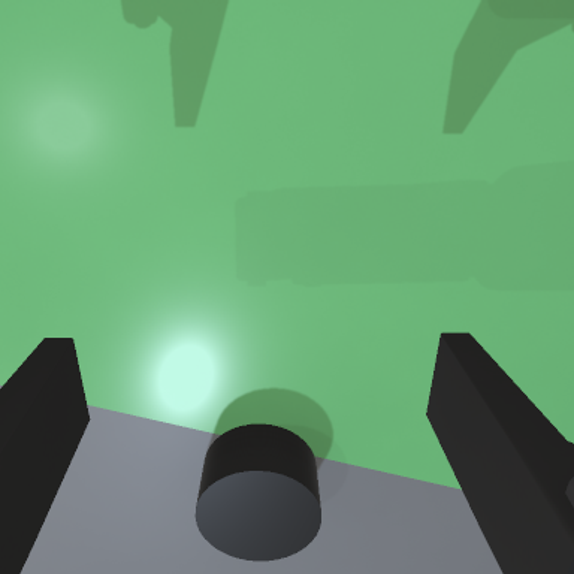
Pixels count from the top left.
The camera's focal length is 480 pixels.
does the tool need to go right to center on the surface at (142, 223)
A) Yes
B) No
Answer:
B) No
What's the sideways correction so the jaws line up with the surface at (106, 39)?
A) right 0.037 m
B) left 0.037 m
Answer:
B) left 0.037 m
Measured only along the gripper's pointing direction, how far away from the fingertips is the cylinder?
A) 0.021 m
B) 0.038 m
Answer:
B) 0.038 m
